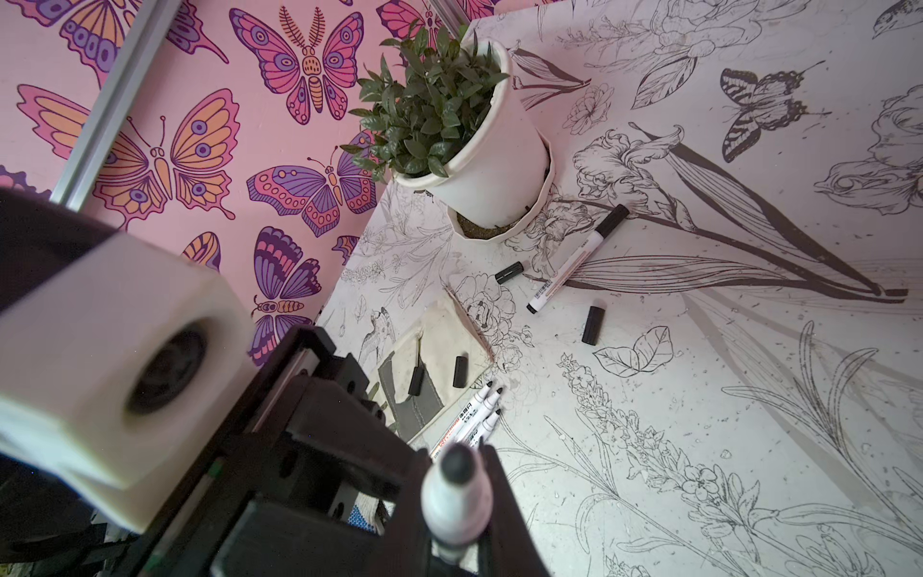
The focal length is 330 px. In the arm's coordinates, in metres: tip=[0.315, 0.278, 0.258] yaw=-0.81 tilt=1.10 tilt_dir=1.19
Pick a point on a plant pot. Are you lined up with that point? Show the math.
Plant pot: at (492, 187)
Spot straight below the gripper: (640, 461)
Offset right in the image ≈ -0.068 m
Offset up in the image ≈ 0.250 m
Image right, in the arm's axes = (cos(yaw), sin(yaw)) = (cos(-0.81), sin(-0.81)) = (0.689, -0.724)
Image up, in the arm's axes = (-sin(yaw), cos(yaw)) = (0.724, 0.689)
Move = offset right × image right + offset up × image up = -0.068 × (0.689, -0.724) + 0.250 × (0.724, 0.689) = (0.134, 0.221) m
Goal = tip + move = (0.315, 0.278) + (0.134, 0.221) = (0.449, 0.499) m
Length of the move = √(0.134² + 0.221²) = 0.258 m
Lined up (within 0.02 m)? 0.258 ≥ 0.02, so no
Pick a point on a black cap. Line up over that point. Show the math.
Black cap: at (620, 211)
Spot straight below the gripper: (640, 461)
Offset right in the image ≈ 0.037 m (measured in the arm's xy plane; from this camera angle, the point appears left of the landing spot)
Offset up in the image ≈ 0.210 m
Image right, in the arm's axes = (cos(yaw), sin(yaw)) = (cos(-0.81), sin(-0.81)) = (0.689, -0.724)
Image up, in the arm's axes = (-sin(yaw), cos(yaw)) = (0.724, 0.689)
Move = offset right × image right + offset up × image up = 0.037 × (0.689, -0.724) + 0.210 × (0.724, 0.689) = (0.178, 0.118) m
Goal = tip + move = (0.315, 0.278) + (0.178, 0.118) = (0.493, 0.396) m
Length of the move = √(0.178² + 0.118²) = 0.214 m
Already lined up (within 0.02 m)? 0.214 ≥ 0.02, so no
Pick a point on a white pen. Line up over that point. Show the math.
White pen: at (482, 393)
Spot straight below the gripper: (640, 461)
Offset right in the image ≈ -0.144 m
Offset up in the image ≈ 0.064 m
Image right, in the arm's axes = (cos(yaw), sin(yaw)) = (cos(-0.81), sin(-0.81)) = (0.689, -0.724)
Image up, in the arm's axes = (-sin(yaw), cos(yaw)) = (0.724, 0.689)
Move = offset right × image right + offset up × image up = -0.144 × (0.689, -0.724) + 0.064 × (0.724, 0.689) = (-0.053, 0.148) m
Goal = tip + move = (0.315, 0.278) + (-0.053, 0.148) = (0.262, 0.426) m
Length of the move = √((-0.053)² + 0.148²) = 0.157 m
Already lined up (within 0.02 m)? 0.157 ≥ 0.02, so no
